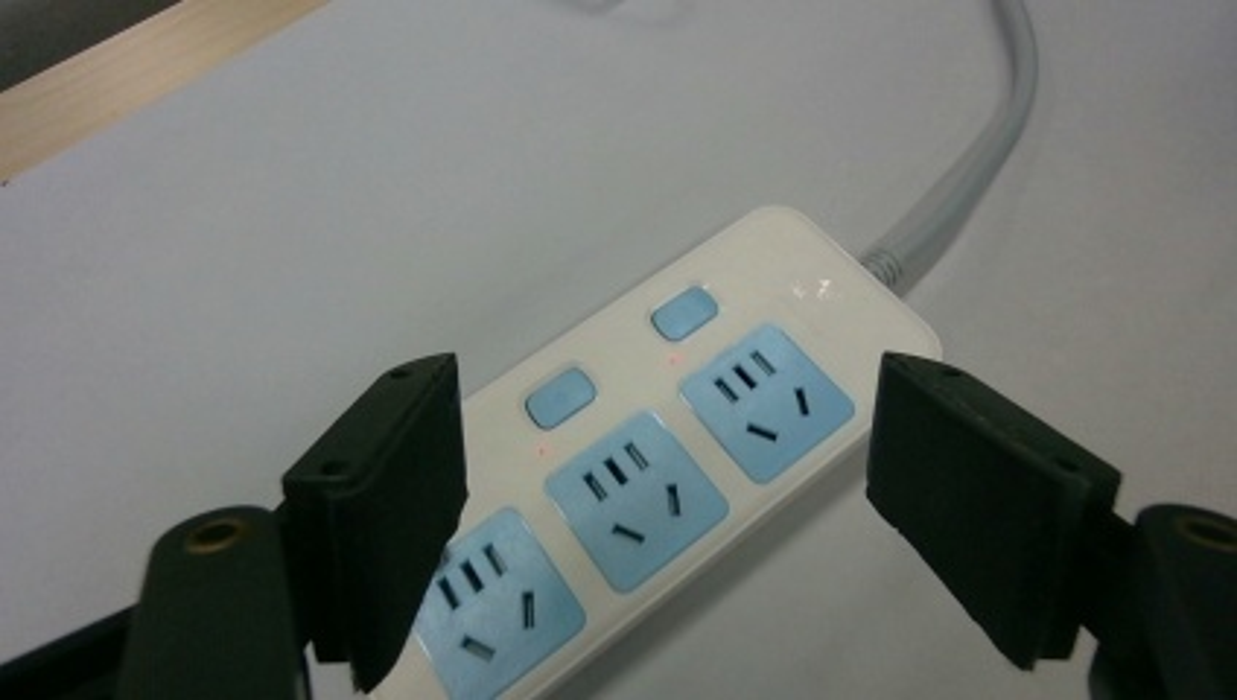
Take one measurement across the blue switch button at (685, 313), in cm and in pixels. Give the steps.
Physical size ≈ 1.8 cm
Opposite edges: (658, 332), (709, 298)
Size in the image = sqrt((709 - 658)^2 + (332 - 298)^2) = 61 px
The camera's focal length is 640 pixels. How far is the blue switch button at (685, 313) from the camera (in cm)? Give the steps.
Depth = focal length * physical size / size in the image = 640 * 1.8 / 61 = 18.9 cm
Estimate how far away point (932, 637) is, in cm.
16.5
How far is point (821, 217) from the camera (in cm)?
22.7
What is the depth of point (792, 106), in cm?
25.2
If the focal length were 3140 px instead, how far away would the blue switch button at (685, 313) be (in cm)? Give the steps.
Depth = focal length * physical size / size in the image = 3140 * 1.8 / 61 = 92.7 cm
